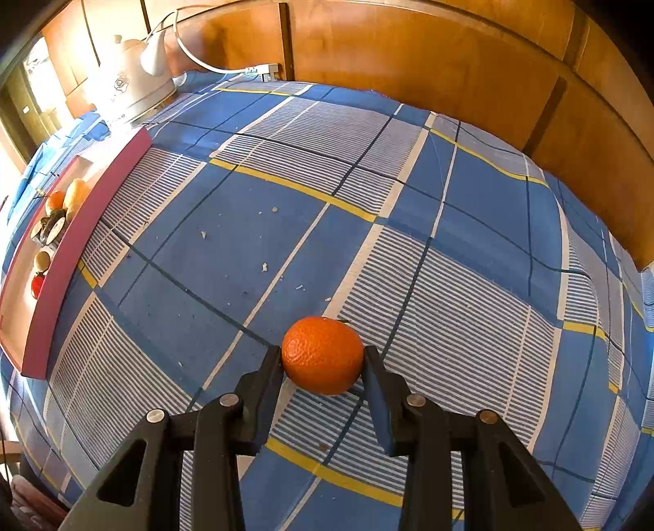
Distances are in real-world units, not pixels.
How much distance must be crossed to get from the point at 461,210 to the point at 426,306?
0.312 ft

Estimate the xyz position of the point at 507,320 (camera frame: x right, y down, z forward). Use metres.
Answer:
(0.129, 0.025, 0.139)

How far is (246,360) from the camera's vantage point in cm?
13.1

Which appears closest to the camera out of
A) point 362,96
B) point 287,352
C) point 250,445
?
point 250,445

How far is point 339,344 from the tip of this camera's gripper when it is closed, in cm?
2.8

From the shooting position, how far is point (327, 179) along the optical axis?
0.188 metres

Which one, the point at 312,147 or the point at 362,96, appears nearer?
the point at 312,147

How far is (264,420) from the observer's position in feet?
0.254

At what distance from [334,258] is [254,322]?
0.063 metres

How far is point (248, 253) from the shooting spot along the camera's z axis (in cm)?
16.1

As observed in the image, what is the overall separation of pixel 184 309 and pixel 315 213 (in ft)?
0.366

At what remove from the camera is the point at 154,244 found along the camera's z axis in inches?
6.49

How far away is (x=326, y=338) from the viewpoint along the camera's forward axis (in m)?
0.105

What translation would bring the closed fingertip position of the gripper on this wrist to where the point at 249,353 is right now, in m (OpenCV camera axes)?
(-0.042, 0.002, 0.004)

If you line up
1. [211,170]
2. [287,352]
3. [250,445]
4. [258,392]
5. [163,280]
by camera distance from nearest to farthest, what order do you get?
[250,445], [258,392], [287,352], [163,280], [211,170]

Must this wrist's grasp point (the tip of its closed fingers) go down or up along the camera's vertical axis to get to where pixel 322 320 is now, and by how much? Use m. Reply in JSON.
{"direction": "up", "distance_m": 0.020}

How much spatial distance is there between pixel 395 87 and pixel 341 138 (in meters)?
0.169

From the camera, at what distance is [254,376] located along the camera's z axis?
95 mm

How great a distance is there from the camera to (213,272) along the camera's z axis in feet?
0.508

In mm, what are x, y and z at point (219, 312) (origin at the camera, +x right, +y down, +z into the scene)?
(-62, 17, 143)

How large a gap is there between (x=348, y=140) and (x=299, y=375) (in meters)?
0.214

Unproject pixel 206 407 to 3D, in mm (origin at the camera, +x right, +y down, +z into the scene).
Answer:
(-39, 42, 71)

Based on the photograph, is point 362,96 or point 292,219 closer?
point 292,219

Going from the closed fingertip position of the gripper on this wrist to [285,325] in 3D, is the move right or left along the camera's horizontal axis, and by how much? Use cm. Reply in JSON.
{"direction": "left", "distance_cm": 2.2}

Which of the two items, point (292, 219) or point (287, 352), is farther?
point (292, 219)

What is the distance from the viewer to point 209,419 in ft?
0.217

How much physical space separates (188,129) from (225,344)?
0.270 metres
